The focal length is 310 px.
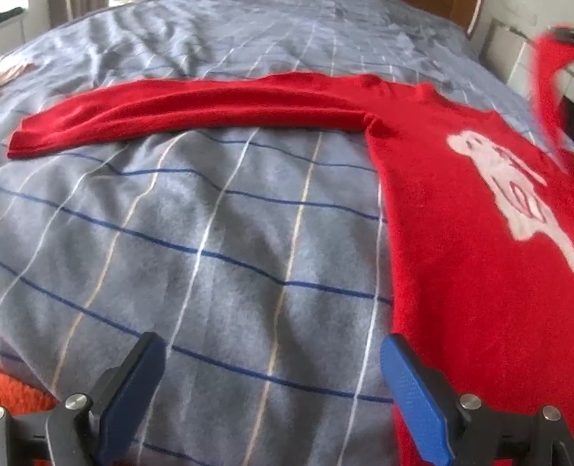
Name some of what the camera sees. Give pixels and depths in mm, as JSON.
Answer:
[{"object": "red sweater", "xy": [494, 241], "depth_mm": 189}, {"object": "bed", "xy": [193, 241], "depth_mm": 162}]

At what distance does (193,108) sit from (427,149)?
20.9cm

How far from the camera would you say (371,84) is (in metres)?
0.362

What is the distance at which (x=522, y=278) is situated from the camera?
0.173 metres

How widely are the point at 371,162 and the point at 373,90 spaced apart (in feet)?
0.594

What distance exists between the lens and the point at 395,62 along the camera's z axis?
1.731ft

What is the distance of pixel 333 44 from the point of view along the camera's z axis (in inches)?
21.20

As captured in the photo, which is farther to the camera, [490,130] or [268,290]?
[490,130]

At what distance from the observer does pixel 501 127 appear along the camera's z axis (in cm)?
38.3

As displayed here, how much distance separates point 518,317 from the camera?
0.508ft

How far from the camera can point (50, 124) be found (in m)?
0.212

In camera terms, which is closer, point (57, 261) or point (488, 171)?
point (57, 261)

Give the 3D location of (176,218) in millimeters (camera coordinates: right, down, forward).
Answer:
(-61, -9, 169)

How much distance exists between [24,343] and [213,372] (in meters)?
0.100

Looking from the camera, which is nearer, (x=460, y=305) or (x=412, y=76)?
(x=460, y=305)

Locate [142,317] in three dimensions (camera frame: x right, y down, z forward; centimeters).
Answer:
(-6.8, 4.0, 13.5)

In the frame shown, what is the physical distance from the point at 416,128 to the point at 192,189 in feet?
0.788

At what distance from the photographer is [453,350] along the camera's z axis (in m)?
0.139
